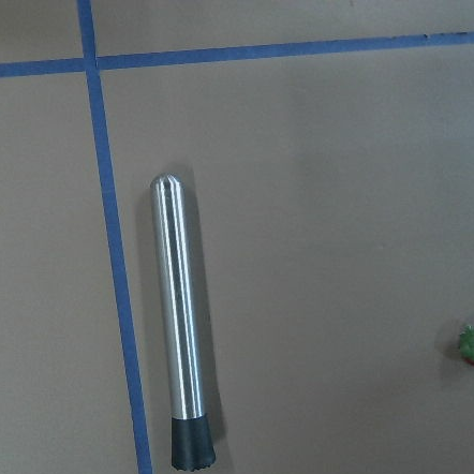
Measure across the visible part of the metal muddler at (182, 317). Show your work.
Physical span ≈ 20.9 cm
Opposite edges: (171, 174), (194, 468)
Apparent span = √((194 − 171)² + (468 − 174)²) = 295 px
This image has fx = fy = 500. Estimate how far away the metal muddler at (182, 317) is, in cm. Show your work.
Distance from the camera = focal length × physical span ÷ apparent span = 500 × 20.9 ÷ 295 = 35.4 cm
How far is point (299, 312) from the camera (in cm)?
38.5
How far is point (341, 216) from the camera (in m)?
0.390
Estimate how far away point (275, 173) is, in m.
0.382
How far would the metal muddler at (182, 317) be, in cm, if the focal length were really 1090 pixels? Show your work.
Distance from the camera = focal length × physical span ÷ apparent span = 1090 × 20.9 ÷ 295 = 77.2 cm
